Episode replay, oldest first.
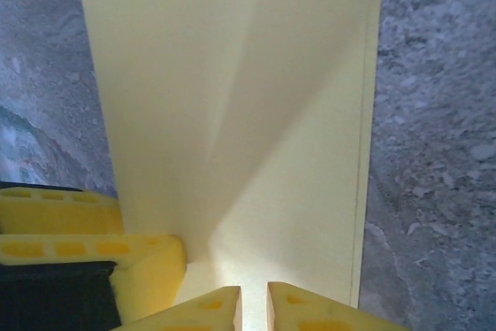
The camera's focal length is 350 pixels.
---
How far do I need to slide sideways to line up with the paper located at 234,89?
0.006 m to the left.
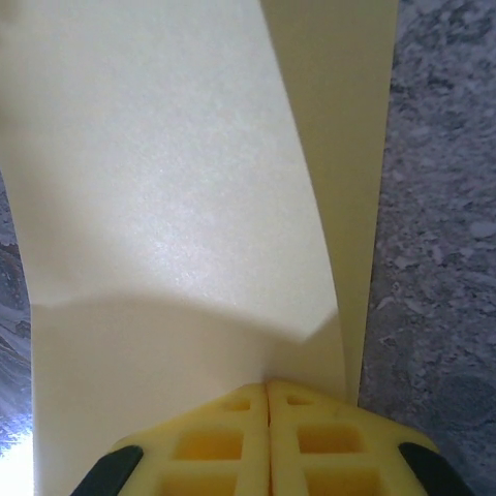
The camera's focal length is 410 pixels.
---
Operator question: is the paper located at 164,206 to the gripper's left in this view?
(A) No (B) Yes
B
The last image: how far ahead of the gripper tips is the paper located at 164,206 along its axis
0.013 m.
